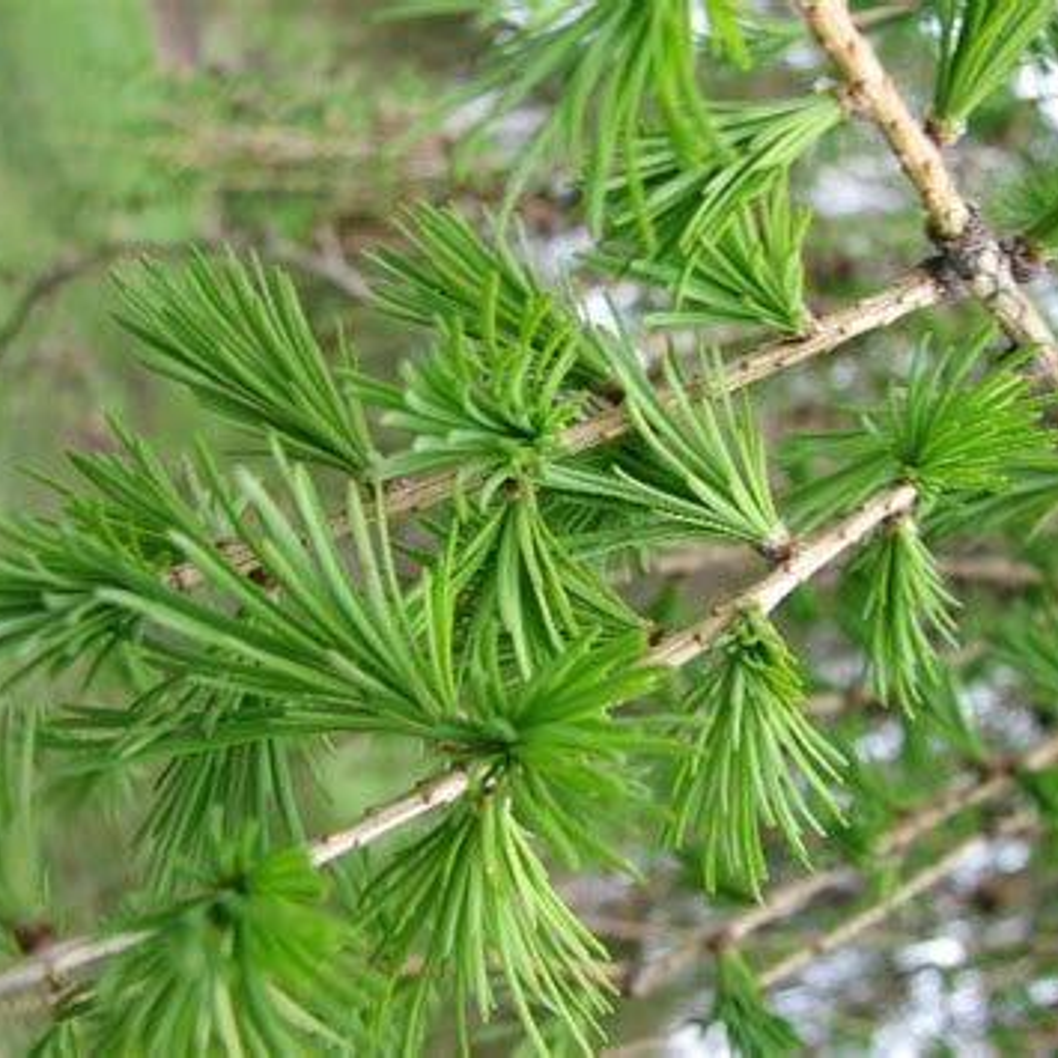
lens-to-green leaf at (305, 615) distance - 5.6 inches
depth reading for the knot on branch at (982, 257) - 6.8 inches
estimated depth of the thin twig at (621, 424) - 6.5 inches
longest side of the green leaf at (305, 615) - 1.0 inches
